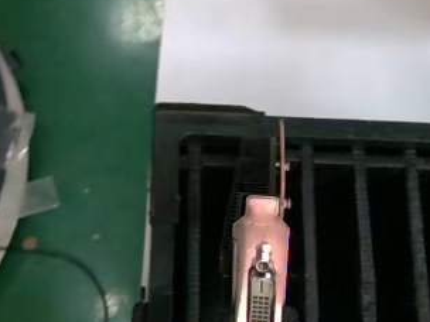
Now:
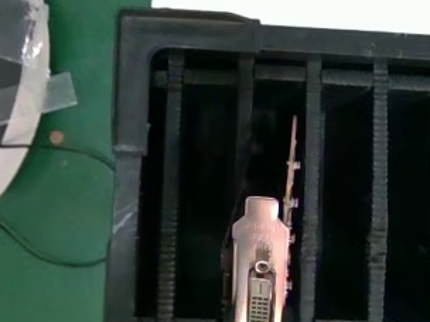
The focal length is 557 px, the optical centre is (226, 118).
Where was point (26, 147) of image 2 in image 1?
[4, 251]
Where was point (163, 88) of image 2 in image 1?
[185, 169]
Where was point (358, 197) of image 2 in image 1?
[347, 259]
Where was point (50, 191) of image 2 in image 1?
[22, 298]
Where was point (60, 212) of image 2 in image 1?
[31, 320]
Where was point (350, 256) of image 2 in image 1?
[343, 312]
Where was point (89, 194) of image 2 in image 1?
[62, 300]
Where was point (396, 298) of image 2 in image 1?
out of view
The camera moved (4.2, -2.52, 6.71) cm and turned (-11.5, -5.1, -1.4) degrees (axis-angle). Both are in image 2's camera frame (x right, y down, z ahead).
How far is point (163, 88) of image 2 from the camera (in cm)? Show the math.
Match in image 1: (185, 169)
Lens distortion: small
With the camera's turn undone = (185, 169) rotated by (11.5, 5.1, 1.4) degrees = (235, 56)
Disparity in x = 235 - 163 = 72 px
Pixels from centre = 235 - 226 = 9 px
Depth = (focal length * move right - pixels from centre * move ahead) / disparity = (557 * 4.2 - 9 * 6.71) / 72 = (2339.4 - 60.39) / 72 = 2279.01 / 72 = 31.7 cm
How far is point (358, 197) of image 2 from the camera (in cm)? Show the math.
Match in image 1: (347, 259)
Lens distortion: small
With the camera's turn undone = (347, 259) rotated by (11.5, 5.1, 1.4) degrees = (394, 150)
Disparity in y = 150 - 197 = -47 px
Pixels from centre = 150 - 118 = 32 px
Depth = (focal length * move down - pixels from centre * move ahead) / disparity = (557 * (-2.52) - 32 * 6.71) / (-47) = (-1403.64 - 214.72) / (-47) = -1618.36 / (-47) = 34.4 cm
